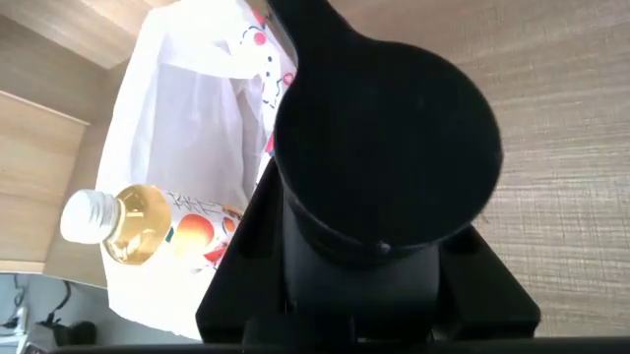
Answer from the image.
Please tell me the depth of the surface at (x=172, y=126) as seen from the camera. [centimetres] The surface at (x=172, y=126) appears at a camera distance of 38.9 centimetres.
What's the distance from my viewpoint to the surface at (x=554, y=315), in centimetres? Relative to the camera, the surface at (x=554, y=315) sits at a depth of 20.4 centimetres.
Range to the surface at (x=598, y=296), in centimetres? Along the camera's viewing axis, the surface at (x=598, y=296) is 19.6 centimetres out.
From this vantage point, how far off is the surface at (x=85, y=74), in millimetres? From the viewpoint of this photo, the surface at (x=85, y=74) is 711 millimetres away.
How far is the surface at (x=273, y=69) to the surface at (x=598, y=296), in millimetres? A straight line from the surface at (x=273, y=69) to the surface at (x=598, y=296) would be 279 millimetres long.
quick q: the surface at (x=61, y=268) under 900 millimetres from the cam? Yep
